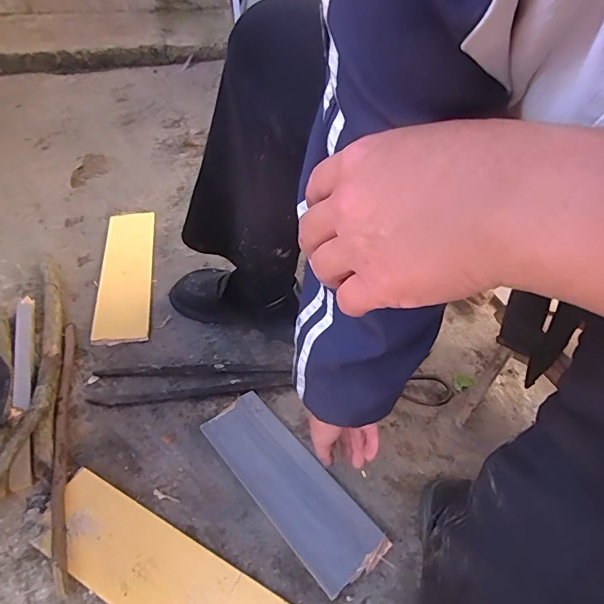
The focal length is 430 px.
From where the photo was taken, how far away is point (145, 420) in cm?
58.0

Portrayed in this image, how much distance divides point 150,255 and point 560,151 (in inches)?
30.14

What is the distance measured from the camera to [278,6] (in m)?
0.389

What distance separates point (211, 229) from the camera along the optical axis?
567 mm

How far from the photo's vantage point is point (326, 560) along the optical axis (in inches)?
18.20

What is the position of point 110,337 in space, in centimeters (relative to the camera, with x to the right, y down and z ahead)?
(-29.5, 5.5, 66.9)

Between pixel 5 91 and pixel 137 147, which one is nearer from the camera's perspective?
pixel 137 147

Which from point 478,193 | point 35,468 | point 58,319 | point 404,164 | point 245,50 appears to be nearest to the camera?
point 478,193

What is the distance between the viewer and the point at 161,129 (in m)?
1.130

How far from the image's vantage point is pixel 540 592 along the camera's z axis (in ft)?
0.756

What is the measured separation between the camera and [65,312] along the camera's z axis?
0.703m

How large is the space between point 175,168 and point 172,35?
720mm

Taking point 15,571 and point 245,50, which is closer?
point 245,50

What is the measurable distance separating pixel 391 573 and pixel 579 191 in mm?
470

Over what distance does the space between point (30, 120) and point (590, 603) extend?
1.451 metres

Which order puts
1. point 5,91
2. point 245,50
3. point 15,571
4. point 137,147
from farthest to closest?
point 5,91, point 137,147, point 15,571, point 245,50

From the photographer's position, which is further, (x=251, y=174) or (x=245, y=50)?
(x=251, y=174)

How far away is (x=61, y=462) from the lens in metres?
0.516

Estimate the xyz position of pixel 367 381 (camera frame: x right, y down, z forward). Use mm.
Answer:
(55, 67, 368)

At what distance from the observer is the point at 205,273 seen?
70.1 centimetres

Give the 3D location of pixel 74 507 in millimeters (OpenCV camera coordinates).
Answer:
(-254, 229, 486)

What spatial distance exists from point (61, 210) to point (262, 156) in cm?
64.8

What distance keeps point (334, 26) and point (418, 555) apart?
51.2 cm
